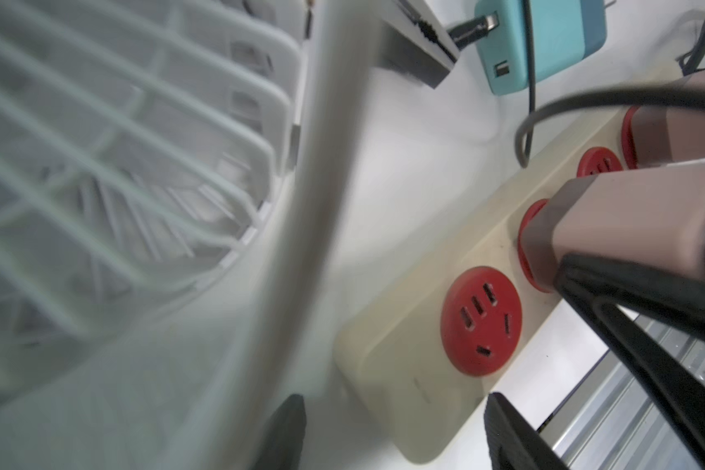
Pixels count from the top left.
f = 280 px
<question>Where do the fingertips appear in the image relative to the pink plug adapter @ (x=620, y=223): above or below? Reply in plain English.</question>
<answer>The fingertips appear below the pink plug adapter @ (x=620, y=223) in the image.</answer>
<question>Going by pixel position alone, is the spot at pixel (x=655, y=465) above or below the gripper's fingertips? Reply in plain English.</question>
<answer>In the picture, the spot at pixel (x=655, y=465) is below the gripper's fingertips.</answer>
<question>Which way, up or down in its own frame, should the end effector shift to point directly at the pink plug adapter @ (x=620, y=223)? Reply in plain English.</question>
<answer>In the end effector's frame, pointing straight at the pink plug adapter @ (x=620, y=223) requires the gripper to move up.</answer>
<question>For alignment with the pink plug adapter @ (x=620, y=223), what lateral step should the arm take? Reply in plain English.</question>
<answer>I need to move sideways to line up with the pink plug adapter @ (x=620, y=223), and the move is 7 cm to the right.</answer>
